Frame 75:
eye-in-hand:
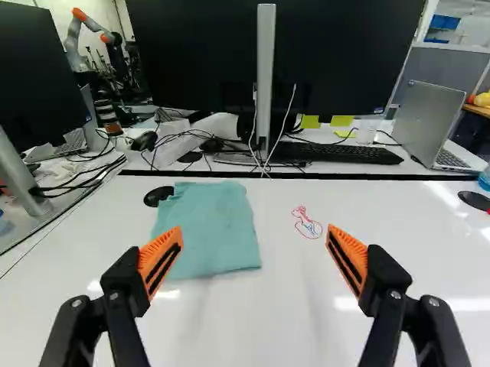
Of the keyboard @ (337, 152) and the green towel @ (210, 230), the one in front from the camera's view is the green towel.
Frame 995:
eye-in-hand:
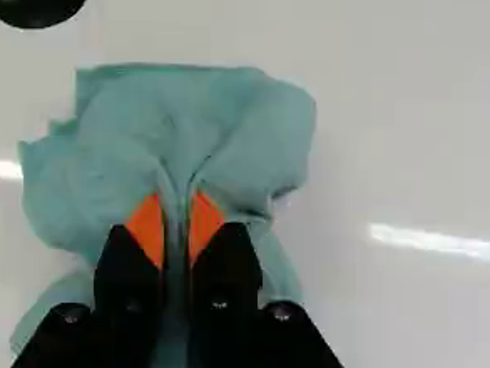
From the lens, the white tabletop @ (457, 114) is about 34.2 centimeters away.
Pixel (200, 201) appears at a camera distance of 17.2 centimeters.
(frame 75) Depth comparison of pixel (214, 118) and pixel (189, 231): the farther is pixel (214, 118).
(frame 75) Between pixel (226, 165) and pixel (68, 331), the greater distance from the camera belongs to pixel (226, 165).
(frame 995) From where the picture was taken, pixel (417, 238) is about 29.0 centimeters away.
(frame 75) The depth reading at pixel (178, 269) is 30.2 centimeters.
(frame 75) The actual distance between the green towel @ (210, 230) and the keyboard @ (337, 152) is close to 49.5 centimeters.
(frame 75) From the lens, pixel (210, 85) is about 54.3 centimeters away.
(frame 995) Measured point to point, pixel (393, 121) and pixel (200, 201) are 21.3 centimeters apart.
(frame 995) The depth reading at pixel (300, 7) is 37.1 centimeters.
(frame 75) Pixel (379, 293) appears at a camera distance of 10.9 centimeters.
